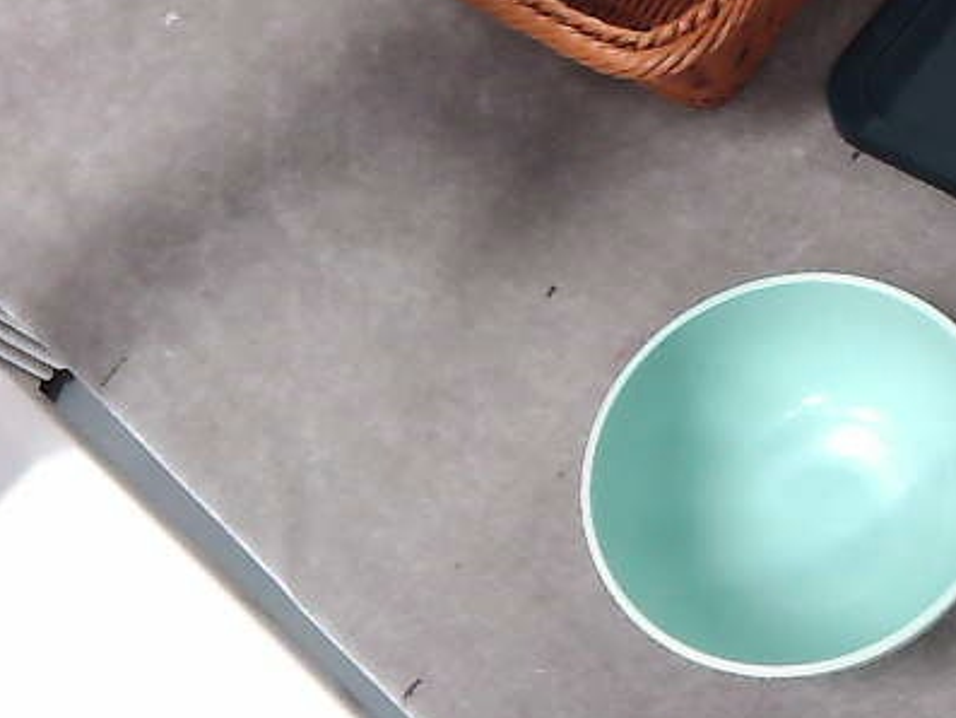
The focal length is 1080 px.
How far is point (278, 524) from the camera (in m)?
0.42
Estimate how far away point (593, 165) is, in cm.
43.0
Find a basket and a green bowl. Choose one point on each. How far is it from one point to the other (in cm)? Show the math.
Basket: at (692, 34), depth ≈ 35.6 cm
Green bowl: at (798, 463), depth ≈ 35.6 cm
Difference across the image ≈ 14.4 cm
Depth difference = 35.6 - 35.6 = 0.0 cm
Straight-line distance = √(difference across the image² + depth difference²) = √(14.4² + 0.0²) = 14.4 cm
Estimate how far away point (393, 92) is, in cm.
48.2
